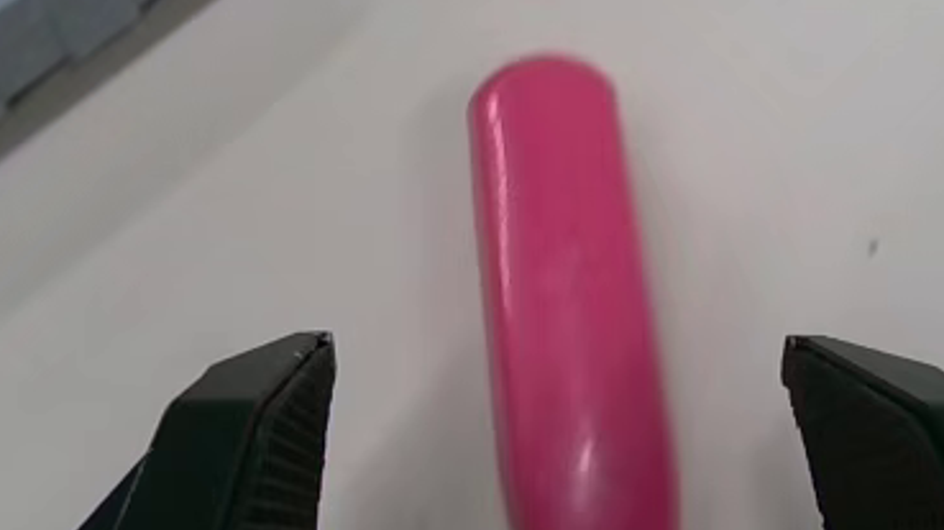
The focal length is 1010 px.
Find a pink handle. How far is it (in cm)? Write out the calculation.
Pixel: (582, 418)
Endpoints: (493, 427), (668, 405)
Span in the image = √((668 − 493)² + (427 − 405)²) = 176 px
Real span ≈ 2.1 cm
Distance from the camera = focal length × real span / span in the image = 1010 × 2.1 / 176 = 12.1 cm
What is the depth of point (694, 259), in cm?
13.8
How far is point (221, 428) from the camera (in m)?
0.07
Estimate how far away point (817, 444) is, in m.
0.10
